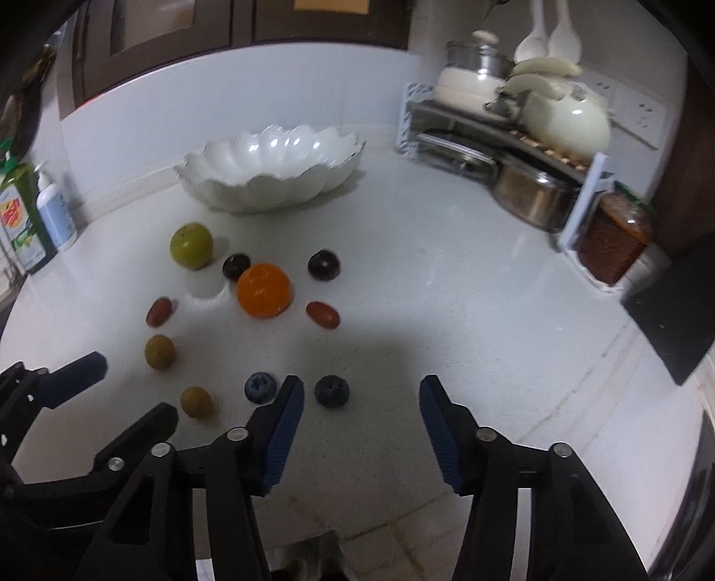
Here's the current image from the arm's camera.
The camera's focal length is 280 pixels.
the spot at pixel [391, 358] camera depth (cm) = 20
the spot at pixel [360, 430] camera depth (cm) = 17
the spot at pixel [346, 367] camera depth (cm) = 20
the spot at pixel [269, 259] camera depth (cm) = 27
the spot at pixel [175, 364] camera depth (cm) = 18
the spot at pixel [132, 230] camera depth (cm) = 31
